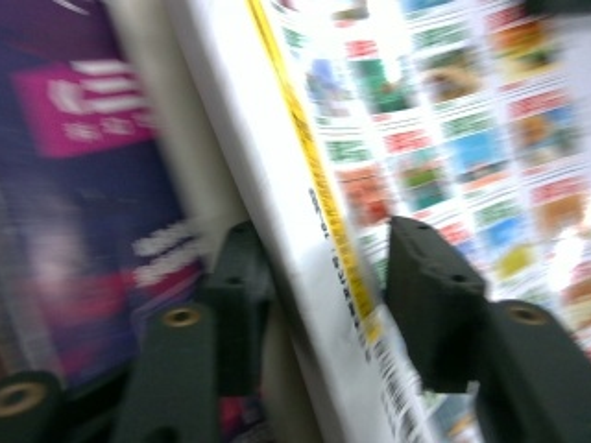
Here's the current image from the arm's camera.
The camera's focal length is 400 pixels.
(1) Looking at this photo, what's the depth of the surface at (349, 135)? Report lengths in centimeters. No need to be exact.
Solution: Approximately 13 centimeters
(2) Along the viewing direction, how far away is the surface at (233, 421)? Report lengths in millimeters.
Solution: Approximately 104 millimeters
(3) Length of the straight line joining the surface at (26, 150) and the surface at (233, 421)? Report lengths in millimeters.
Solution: Approximately 86 millimeters
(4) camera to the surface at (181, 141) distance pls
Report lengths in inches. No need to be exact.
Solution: Approximately 4 inches
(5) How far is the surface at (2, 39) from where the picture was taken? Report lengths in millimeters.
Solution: Approximately 104 millimeters
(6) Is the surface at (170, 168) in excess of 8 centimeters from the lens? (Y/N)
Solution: Y
